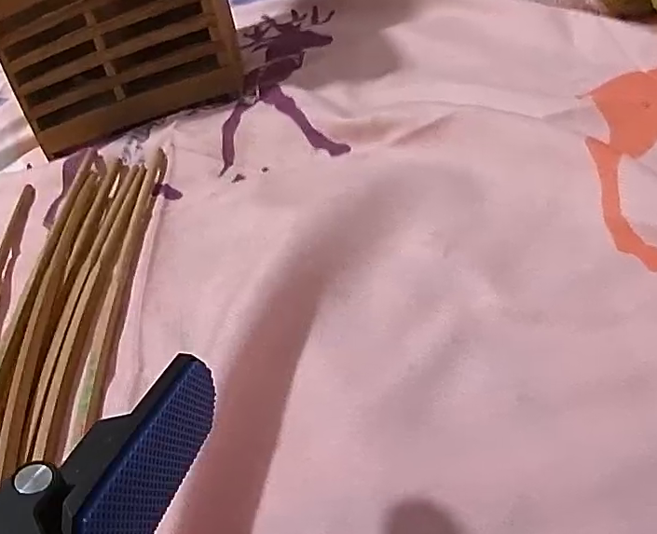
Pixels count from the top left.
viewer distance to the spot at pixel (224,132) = 29 centimeters
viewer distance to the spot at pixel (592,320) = 16 centimeters
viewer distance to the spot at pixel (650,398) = 13 centimeters
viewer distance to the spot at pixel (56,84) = 31 centimeters
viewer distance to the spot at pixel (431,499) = 14 centimeters
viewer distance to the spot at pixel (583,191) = 19 centimeters
